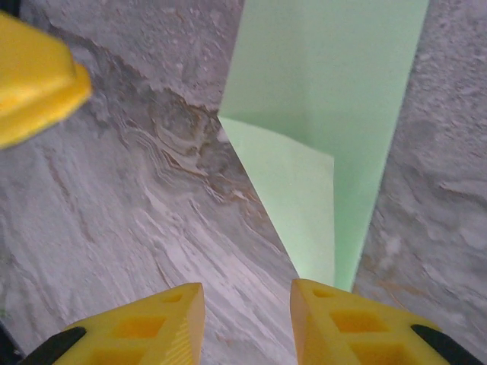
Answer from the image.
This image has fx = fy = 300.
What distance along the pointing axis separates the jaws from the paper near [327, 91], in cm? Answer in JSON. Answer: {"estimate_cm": 8.6}
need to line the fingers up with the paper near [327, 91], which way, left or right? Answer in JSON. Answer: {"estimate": "right"}
